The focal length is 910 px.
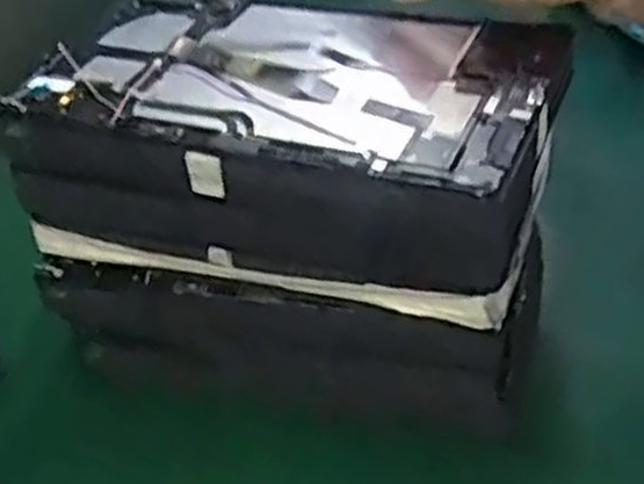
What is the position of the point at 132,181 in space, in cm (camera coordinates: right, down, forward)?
(-8.9, -2.8, 43.0)

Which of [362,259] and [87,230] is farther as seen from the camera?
[87,230]

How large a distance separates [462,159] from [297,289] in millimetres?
108

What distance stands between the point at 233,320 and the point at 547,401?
0.550ft

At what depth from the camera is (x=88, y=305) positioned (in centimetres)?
47.8

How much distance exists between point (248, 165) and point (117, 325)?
5.67 inches

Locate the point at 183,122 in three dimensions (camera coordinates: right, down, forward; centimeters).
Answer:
(-6.2, -5.3, 41.4)

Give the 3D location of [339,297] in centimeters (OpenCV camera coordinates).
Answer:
(0.8, 2.6, 42.9)

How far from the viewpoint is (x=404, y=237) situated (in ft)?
1.278

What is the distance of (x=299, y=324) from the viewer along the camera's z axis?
45.1 centimetres

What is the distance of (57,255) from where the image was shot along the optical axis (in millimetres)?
475

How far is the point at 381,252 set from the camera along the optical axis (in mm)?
402

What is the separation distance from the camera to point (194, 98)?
17.22 inches

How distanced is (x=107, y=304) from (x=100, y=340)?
32 millimetres

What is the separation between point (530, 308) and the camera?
1.644 feet

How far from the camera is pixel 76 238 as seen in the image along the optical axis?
0.467 meters

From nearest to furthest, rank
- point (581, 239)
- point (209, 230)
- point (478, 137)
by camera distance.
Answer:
point (478, 137) < point (209, 230) < point (581, 239)

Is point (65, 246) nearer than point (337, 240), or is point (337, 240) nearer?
point (337, 240)

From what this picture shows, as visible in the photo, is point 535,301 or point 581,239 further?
point 581,239

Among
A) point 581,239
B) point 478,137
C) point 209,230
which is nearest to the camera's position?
point 478,137

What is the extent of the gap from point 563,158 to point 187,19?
0.896 ft

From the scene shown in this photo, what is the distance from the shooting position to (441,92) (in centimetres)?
42.4
